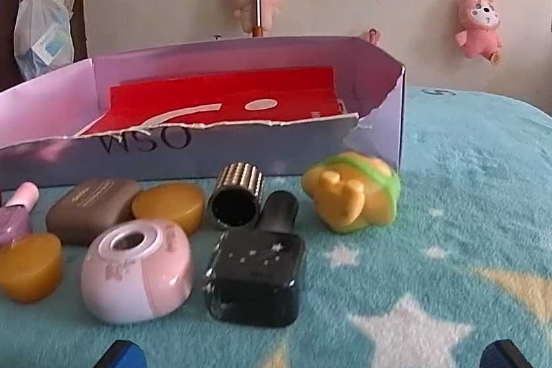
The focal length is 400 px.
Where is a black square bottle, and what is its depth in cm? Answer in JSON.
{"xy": [250, 286], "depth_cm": 13.0}
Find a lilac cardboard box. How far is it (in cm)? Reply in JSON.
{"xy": [27, 128], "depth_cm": 28.9}
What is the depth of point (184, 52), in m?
0.394
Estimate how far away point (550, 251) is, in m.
0.171
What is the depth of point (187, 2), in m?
1.175
